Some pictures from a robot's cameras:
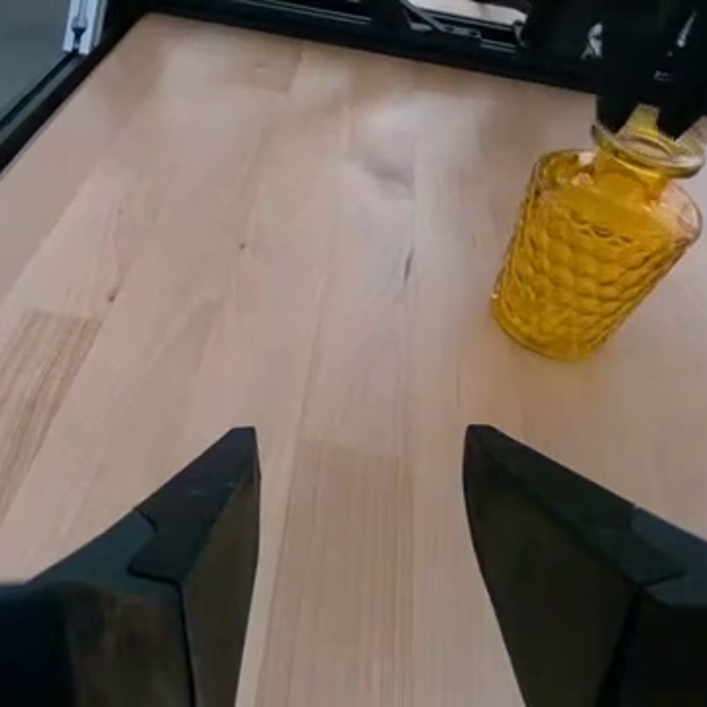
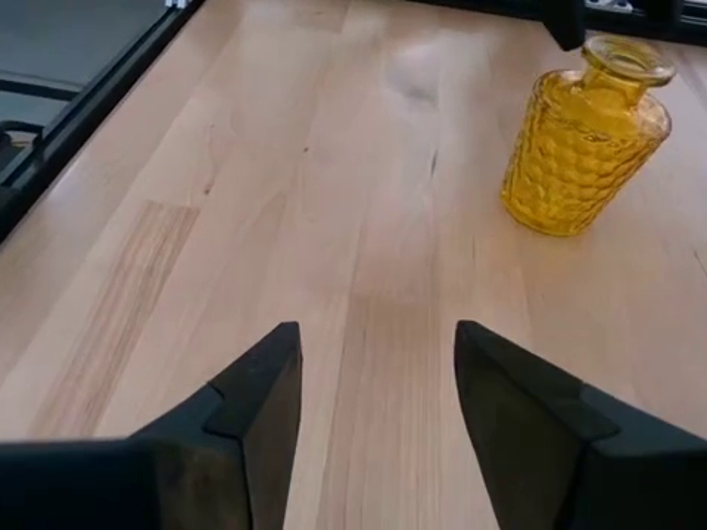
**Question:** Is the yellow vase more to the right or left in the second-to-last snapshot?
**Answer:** Right.

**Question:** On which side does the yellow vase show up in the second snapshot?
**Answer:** Right.

